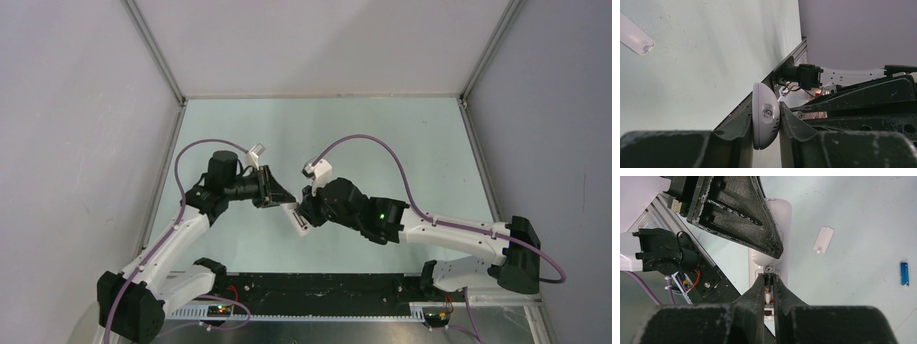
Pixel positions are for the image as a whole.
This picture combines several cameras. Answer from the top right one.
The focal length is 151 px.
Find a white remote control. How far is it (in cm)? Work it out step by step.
Location: (765, 118)
Endpoints: (766, 84), (766, 147)
Size in pixels = 147 − 84 = 63 px
True size ≈ 4.4 cm
Depth = focal length × true size ÷ size in pixels = 151 × 4.4 ÷ 63 = 10.5 cm
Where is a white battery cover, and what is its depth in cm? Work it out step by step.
Location: (633, 36)
Endpoints: (624, 43), (639, 28)
Size in pixels = √((639 − 624)² + (43 − 28)²) = 21 px
True size ≈ 2.8 cm
Depth = focal length × true size ÷ size in pixels = 151 × 2.8 ÷ 21 = 20.1 cm
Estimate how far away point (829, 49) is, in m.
0.767
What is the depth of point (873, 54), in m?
0.685
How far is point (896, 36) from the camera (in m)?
0.610
